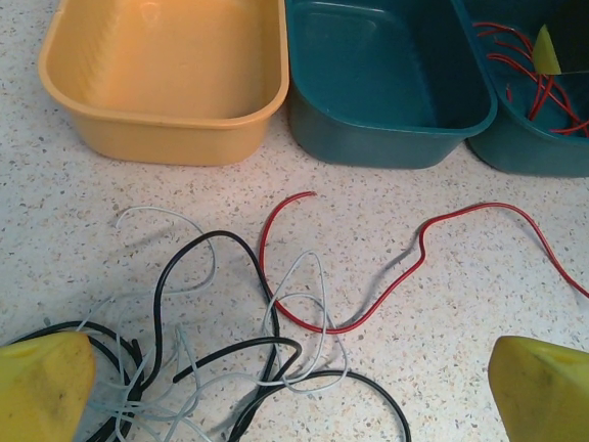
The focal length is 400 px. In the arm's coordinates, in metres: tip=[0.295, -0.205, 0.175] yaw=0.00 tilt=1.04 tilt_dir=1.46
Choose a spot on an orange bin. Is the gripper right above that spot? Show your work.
Orange bin: pixel (165, 57)
Where the gripper would land: (237, 415)
Gap right in the picture ≈ -0.087 m
Gap up in the picture ≈ 0.285 m
Picture right, in the arm's axes = (cos(yaw), sin(yaw)) = (cos(0.00), sin(0.00)) = (1.000, 0.000)
Picture up, in the arm's axes = (-sin(yaw), cos(yaw)) = (0.000, 1.000)
Move = gap right × picture right + gap up × picture up = -0.087 × (1.000, 0.000) + 0.285 × (0.000, 1.000) = (-0.087, 0.285) m
Target = tip + move = (0.295, -0.205) + (-0.087, 0.285) = (0.208, 0.080) m
Distance to move = √((-0.087)² + 0.285²) = 0.298 m
Lined up (within 0.02 m)? 0.298 ≥ 0.02, so no
